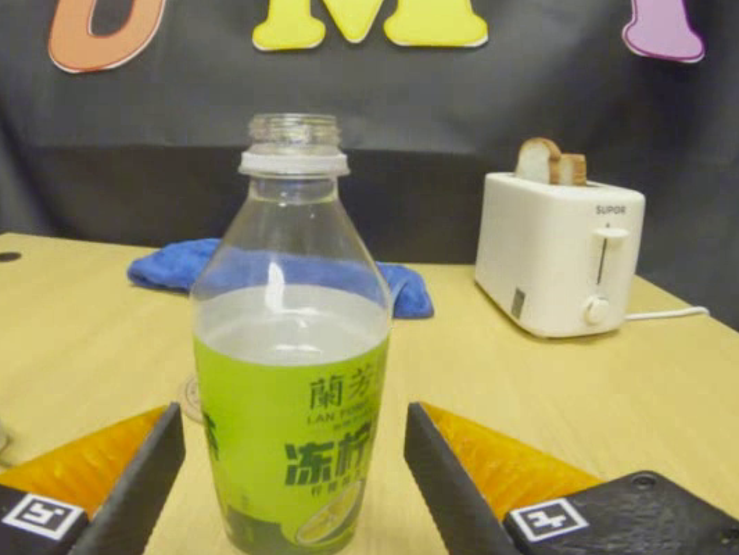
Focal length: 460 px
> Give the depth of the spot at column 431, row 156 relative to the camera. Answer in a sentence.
The distance from the camera to the spot at column 431, row 156 comes out to 59.3 centimetres.
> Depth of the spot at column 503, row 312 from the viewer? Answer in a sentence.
From where the picture was taken, the spot at column 503, row 312 is about 49.5 centimetres away.
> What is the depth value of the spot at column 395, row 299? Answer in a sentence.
The distance from the camera to the spot at column 395, row 299 is 48.9 centimetres.
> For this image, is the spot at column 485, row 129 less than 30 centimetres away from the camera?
no
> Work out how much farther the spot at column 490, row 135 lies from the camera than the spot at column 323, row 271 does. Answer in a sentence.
The difference in camera distance, the spot at column 490, row 135 minus the spot at column 323, row 271, is 44.3 centimetres.
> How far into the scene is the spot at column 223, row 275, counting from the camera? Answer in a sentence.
In camera coordinates, the spot at column 223, row 275 has a depth of 12.7 centimetres.
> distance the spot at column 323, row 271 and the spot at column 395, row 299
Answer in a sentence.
Measured point to point, the spot at column 323, row 271 and the spot at column 395, row 299 are 36.6 centimetres apart.
